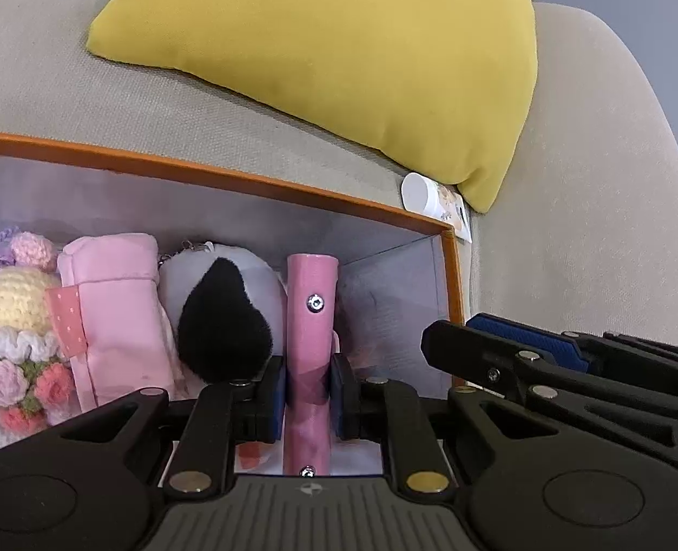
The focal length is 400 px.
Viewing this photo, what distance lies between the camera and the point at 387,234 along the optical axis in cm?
18.2

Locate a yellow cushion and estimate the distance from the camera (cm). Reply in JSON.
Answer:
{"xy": [335, 37], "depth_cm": 24.1}

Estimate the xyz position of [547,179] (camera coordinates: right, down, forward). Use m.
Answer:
(0.236, -0.106, 0.398)

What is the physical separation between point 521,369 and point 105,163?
141mm

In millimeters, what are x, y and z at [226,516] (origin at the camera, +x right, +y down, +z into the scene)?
(-16, 37, 51)

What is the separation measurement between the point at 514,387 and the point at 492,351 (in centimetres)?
1.8

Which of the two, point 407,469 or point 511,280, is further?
point 511,280

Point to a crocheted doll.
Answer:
(5, 340)

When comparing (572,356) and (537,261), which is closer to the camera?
(572,356)

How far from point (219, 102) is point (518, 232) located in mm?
343

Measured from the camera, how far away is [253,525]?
0.163 feet

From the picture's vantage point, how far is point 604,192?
0.359m

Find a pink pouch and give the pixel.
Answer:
(113, 318)

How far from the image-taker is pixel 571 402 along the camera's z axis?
8.4cm

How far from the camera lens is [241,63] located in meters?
0.224

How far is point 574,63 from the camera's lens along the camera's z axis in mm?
374

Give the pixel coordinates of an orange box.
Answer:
(178, 166)

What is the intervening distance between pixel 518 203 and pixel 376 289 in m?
0.297

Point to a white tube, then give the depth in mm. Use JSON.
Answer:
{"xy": [422, 194], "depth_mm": 334}

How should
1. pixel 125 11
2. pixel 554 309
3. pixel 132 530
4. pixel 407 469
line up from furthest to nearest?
pixel 554 309
pixel 125 11
pixel 407 469
pixel 132 530

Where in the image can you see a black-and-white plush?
(222,318)

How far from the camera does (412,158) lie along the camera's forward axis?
34.1 cm

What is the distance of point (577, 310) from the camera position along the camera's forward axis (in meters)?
0.371
